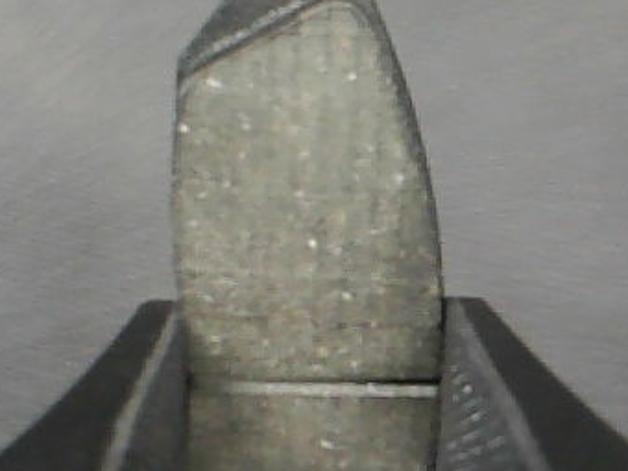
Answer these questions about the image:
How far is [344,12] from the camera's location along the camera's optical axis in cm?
11.5

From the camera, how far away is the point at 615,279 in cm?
24.0

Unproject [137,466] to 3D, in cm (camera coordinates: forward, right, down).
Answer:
(9.2, -1.7, 2.2)

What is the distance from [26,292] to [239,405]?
16.6cm

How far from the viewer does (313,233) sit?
0.396 feet

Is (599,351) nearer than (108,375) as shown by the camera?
No

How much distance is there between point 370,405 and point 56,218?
17.0 centimetres

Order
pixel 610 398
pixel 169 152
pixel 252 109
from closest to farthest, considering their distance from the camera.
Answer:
pixel 252 109
pixel 610 398
pixel 169 152

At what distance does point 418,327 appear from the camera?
12.5 cm

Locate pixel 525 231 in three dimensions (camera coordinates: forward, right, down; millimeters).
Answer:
(244, 56, -1)

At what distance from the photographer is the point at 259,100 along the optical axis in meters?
0.116

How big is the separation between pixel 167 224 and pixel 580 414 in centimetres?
18.5

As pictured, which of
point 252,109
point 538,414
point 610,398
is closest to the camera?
point 538,414

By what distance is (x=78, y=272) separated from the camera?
27.0cm

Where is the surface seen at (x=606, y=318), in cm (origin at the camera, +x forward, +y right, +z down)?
(24.0, 7.5, 2.1)

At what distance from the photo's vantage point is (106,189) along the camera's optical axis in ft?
0.882

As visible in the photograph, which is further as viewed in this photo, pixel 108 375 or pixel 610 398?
pixel 610 398

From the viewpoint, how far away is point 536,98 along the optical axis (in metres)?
0.244

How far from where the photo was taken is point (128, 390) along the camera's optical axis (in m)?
0.097

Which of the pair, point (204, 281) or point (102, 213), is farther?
point (102, 213)
